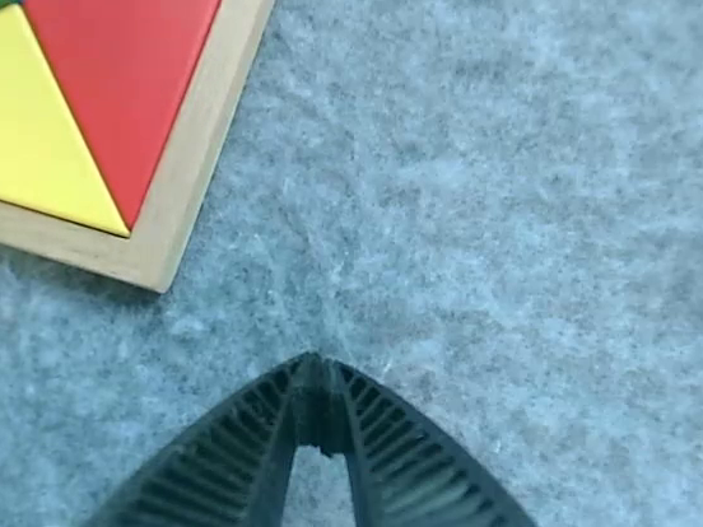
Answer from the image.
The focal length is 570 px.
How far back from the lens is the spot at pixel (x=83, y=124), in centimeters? about 13.7 centimeters
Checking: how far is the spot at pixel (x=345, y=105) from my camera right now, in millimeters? about 146 millimeters
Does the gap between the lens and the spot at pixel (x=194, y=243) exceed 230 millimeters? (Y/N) N
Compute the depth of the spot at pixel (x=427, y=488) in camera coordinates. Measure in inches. about 3.4 inches
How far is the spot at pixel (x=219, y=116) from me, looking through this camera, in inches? about 5.5 inches
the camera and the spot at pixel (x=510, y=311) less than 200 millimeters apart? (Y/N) Y
